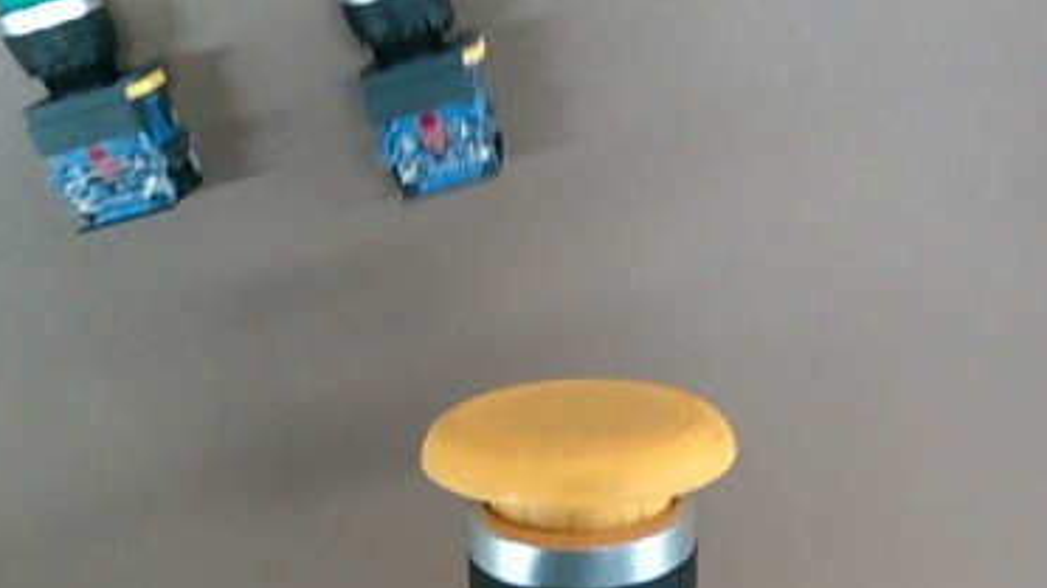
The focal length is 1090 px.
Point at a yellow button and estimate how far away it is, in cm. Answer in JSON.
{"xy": [581, 457], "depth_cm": 13.2}
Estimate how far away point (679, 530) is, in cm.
13.5
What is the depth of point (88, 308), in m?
0.373
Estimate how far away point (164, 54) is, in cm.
34.1
